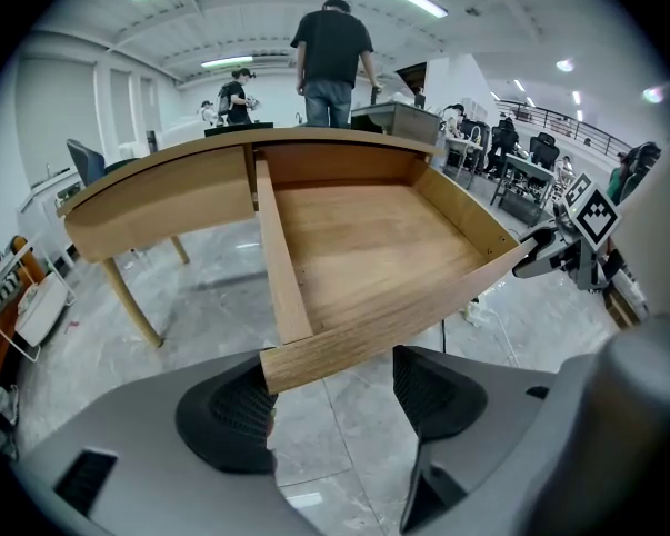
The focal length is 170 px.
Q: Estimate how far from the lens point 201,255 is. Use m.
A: ~0.66 m
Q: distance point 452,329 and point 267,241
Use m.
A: ~0.59 m
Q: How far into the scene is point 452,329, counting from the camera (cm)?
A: ~46 cm
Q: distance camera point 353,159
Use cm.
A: ~29 cm
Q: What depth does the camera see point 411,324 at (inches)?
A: ~3 in
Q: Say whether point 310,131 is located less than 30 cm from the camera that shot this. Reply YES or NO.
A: YES
